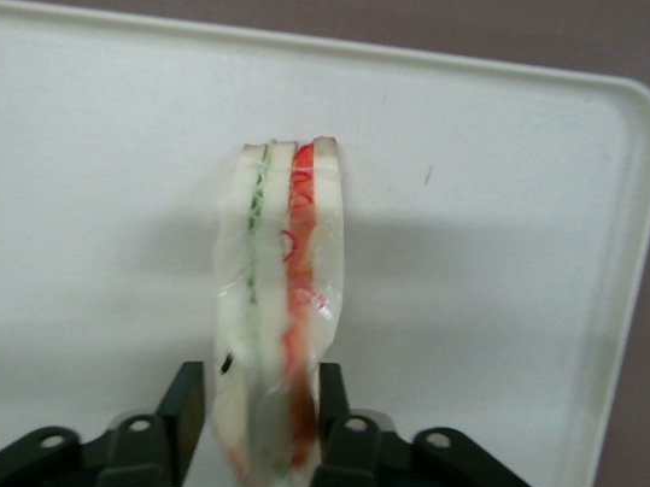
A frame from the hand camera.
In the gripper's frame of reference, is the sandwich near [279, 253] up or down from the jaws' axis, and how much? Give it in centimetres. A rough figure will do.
up 4 centimetres

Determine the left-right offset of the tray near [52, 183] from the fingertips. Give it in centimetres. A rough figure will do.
left 11 centimetres

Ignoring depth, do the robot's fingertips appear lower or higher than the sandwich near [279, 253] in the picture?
lower

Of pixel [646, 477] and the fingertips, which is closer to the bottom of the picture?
pixel [646, 477]

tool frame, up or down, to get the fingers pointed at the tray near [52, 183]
up

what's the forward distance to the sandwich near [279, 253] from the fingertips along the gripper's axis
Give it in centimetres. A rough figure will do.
2 centimetres

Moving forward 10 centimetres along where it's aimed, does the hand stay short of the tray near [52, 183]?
no

